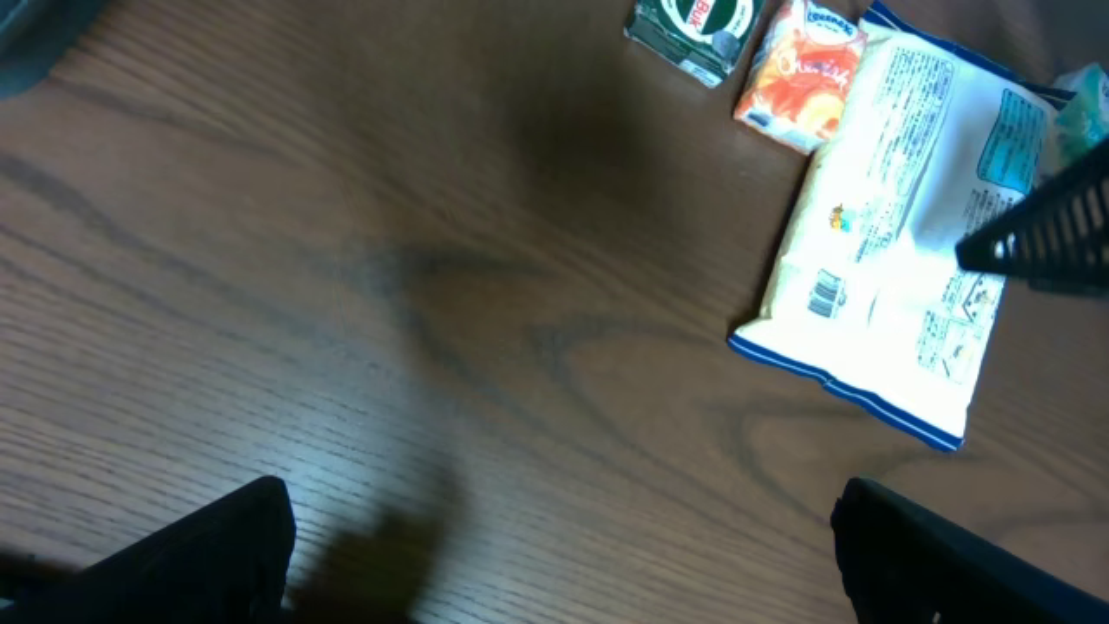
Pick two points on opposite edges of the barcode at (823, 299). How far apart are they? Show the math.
True span ≈ 2.2 cm
Opposite edges: (819, 315), (832, 275)
Apparent span = √((832 - 819)² + (315 - 275)²) = 42 px
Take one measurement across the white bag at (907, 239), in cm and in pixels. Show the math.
True span ≈ 21.4 cm
Opposite edges: (843, 395), (983, 59)
Apparent span = √((983 - 843)² + (395 - 59)²) = 364 px
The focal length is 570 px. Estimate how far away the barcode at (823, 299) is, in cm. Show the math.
Distance from the camera = focal length · true span / apparent span = 570 · 2.2 / 42 = 29.9 cm
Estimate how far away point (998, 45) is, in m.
0.382
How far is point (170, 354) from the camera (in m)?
0.245
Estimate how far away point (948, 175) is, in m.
0.301
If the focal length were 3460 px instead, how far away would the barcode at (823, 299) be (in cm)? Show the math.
Distance from the camera = focal length · true span / apparent span = 3460 · 2.2 / 42 = 181.2 cm
